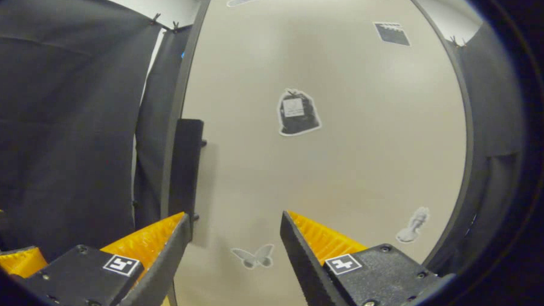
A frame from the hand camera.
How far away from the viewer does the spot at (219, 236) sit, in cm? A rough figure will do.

21 centimetres

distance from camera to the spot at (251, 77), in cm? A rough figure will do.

21 centimetres

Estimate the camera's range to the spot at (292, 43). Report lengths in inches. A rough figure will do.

8 inches

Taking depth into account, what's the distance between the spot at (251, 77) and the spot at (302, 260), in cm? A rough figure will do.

21 centimetres

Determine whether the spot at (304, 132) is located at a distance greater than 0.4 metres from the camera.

no

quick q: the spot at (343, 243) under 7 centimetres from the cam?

no

